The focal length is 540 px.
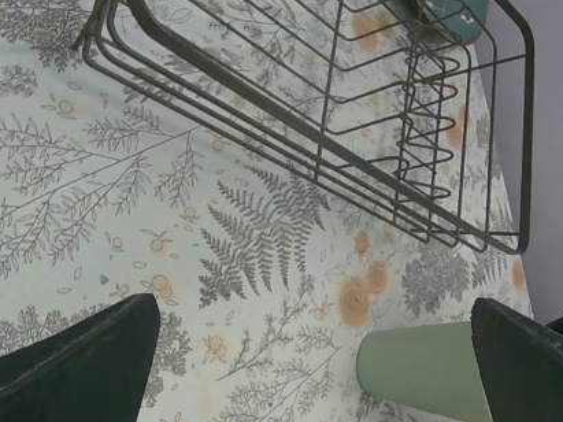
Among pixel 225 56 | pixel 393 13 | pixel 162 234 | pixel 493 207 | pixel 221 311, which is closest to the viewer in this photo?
pixel 162 234

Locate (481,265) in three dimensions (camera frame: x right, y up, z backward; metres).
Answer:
(0.250, -0.067, -0.653)

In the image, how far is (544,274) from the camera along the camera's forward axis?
0.766 meters

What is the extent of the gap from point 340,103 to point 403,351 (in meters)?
0.225

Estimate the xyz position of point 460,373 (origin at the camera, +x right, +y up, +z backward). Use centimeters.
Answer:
(13.2, -12.0, -38.1)

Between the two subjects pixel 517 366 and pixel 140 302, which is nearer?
pixel 517 366

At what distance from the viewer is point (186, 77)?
38.3cm

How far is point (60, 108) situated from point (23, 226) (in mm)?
71

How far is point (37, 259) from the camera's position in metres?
0.298

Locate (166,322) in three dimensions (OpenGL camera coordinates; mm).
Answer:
(-73, -72, -346)

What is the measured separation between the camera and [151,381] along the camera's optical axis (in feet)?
1.093

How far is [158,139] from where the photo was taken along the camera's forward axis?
0.360 metres

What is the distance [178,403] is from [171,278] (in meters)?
0.080

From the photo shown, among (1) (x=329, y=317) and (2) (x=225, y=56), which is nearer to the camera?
(2) (x=225, y=56)

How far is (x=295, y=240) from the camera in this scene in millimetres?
435

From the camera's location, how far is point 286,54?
0.454 m

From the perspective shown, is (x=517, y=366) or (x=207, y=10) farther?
(x=207, y=10)

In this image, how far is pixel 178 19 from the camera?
383mm

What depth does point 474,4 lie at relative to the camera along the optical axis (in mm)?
668

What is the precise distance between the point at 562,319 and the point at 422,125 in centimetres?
25.7

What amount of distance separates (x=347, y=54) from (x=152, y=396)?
34.9 centimetres

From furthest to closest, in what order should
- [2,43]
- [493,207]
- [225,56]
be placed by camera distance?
[493,207] > [225,56] > [2,43]

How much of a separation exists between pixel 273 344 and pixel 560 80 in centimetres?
54.1
